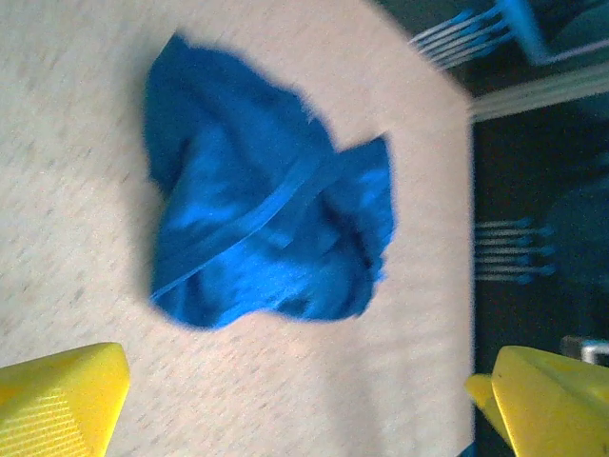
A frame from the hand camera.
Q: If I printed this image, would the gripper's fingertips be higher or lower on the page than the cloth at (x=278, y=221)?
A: In the image, the gripper's fingertips appear lower than the cloth at (x=278, y=221).
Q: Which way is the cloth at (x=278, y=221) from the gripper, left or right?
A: Left, as far as I can tell.
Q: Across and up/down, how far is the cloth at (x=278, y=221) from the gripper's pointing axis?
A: Go 25 millimeters to the left and 53 millimeters down.
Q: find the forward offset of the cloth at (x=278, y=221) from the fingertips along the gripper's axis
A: About 189 millimeters, forward only.
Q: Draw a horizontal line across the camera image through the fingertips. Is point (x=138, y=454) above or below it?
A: Point (x=138, y=454) appears below the fingertips in the camera image.
